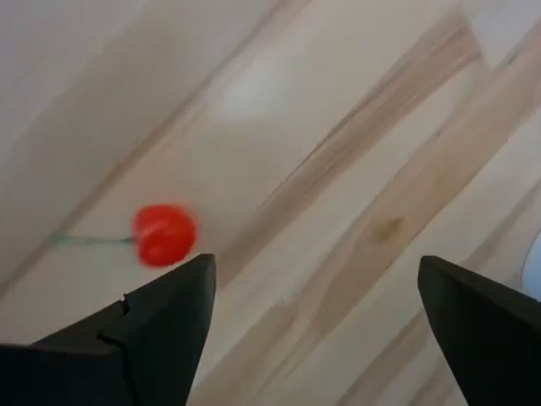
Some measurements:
Which one is less deep in the scene, pixel (343, 271) or the thin stem @ (103, 239)?
(1) pixel (343, 271)
(2) the thin stem @ (103, 239)
Answer: (2) the thin stem @ (103, 239)
Find the distance between pixel (176, 176) and the camera.
(1) 21.6 centimeters
(2) 15.2 centimeters
(3) 10.7 centimeters
Answer: (2) 15.2 centimeters
the depth at pixel (443, 305)?
(1) 5.6 centimeters
(2) 9.1 centimeters
Answer: (2) 9.1 centimeters
Pixel (417, 185) or pixel (7, 298), which one's closer?
(1) pixel (7, 298)
(2) pixel (417, 185)
Answer: (1) pixel (7, 298)
